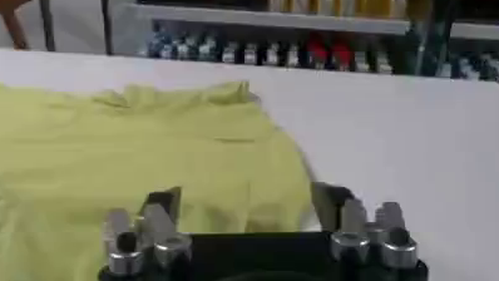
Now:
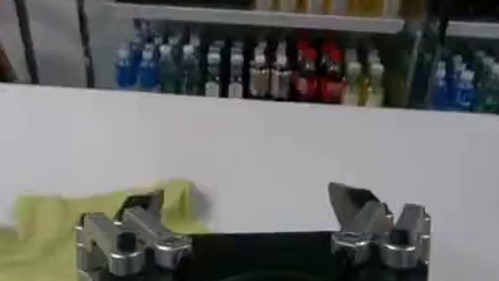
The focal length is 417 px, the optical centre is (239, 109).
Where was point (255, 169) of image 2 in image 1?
[265, 116]
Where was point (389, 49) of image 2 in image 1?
[396, 51]
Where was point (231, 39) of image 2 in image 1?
[244, 41]
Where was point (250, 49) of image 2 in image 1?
[262, 50]
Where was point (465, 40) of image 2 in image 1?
[470, 42]
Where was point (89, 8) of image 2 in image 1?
[113, 9]
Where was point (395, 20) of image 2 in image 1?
[402, 22]
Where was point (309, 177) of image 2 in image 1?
[312, 122]
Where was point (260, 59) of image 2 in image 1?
[272, 59]
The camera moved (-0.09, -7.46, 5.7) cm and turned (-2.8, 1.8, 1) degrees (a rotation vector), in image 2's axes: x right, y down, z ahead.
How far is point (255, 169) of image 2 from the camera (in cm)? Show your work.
Same point in image 1: (265, 116)
Lens distortion: small
Without the rotation = (265, 116) rotated by (2.8, -1.8, -1) degrees = (252, 95)
Shift in y = 95 - 169 = -74 px
Pixels from centre = 95 - 109 = -14 px
Depth = (focal length * move down - pixels from centre * move ahead) / shift = (417 * (-7.46) - (-14) * 5.7) / (-74) = (-3110.82 - (-79.8)) / (-74) = -3031.02 / (-74) = 41.0 cm
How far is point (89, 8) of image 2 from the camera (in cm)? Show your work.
Same point in image 1: (113, 9)
Lens distortion: small
Without the rotation = (113, 9) rotated by (2.8, -1.8, -1) degrees = (95, -12)
Shift in y = -12 - 8 = -20 px
Pixels from centre = -12 - 109 = -121 px
Depth = (focal length * move down - pixels from centre * move ahead) / shift = (417 * (-7.46) - (-121) * 5.7) / (-20) = (-3110.82 - (-689.7)) / (-20) = -2421.12 / (-20) = 121.1 cm
